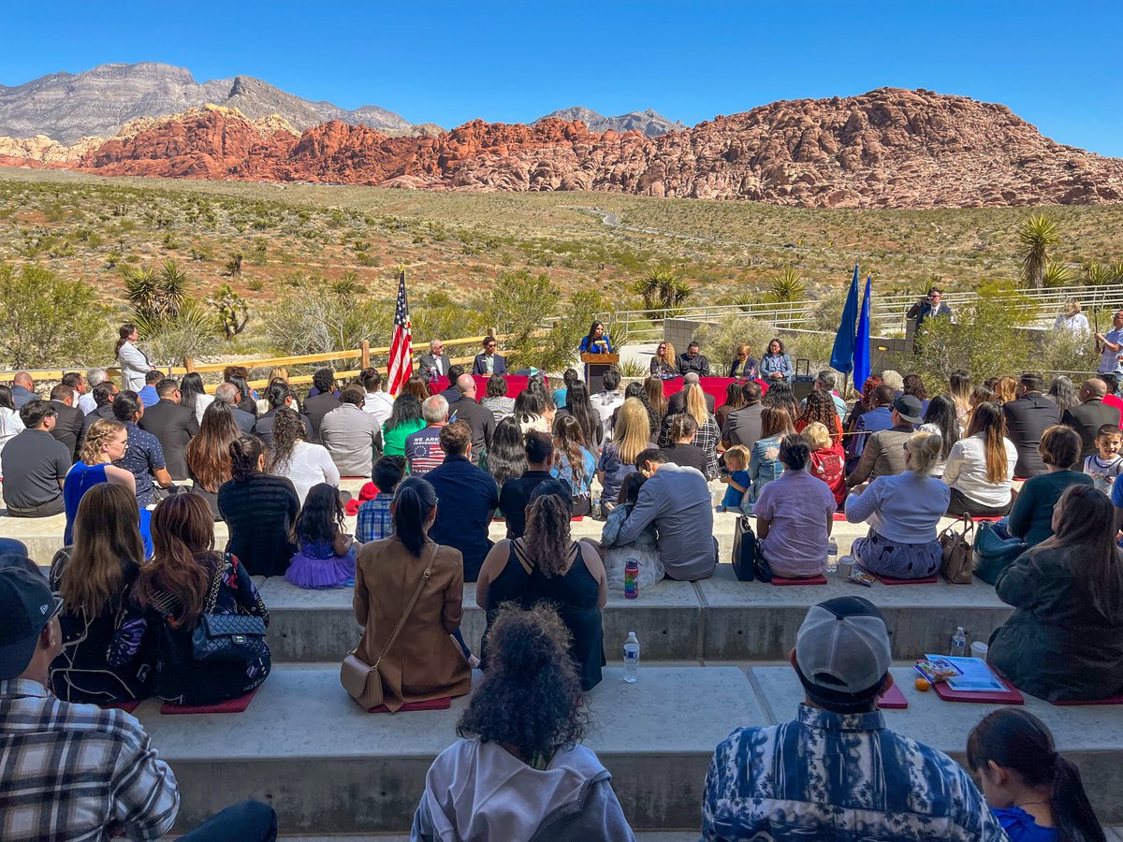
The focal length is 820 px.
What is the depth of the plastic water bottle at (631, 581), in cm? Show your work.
Edges: (631, 558), (631, 599)
Actual size ≈ 25.4 cm
Size in the image = 599 - 558 = 41 px
Depth = focal length * actual size / size in the image = 820 * 25.4 / 41 = 508.0 cm
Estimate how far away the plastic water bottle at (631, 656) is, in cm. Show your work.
Edges: (631, 631), (631, 683)
Actual size ≈ 27.3 cm
Size in the image = 683 - 631 = 52 px
Depth = focal length * actual size / size in the image = 820 * 27.3 / 52 = 430.5 cm
